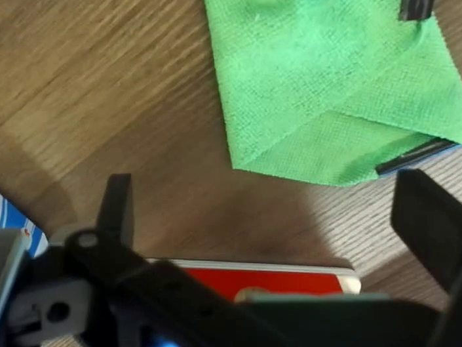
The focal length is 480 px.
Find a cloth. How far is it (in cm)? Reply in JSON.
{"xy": [342, 89], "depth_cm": 25.1}
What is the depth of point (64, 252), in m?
0.112
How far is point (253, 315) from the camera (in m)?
0.081
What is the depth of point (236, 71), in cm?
24.6
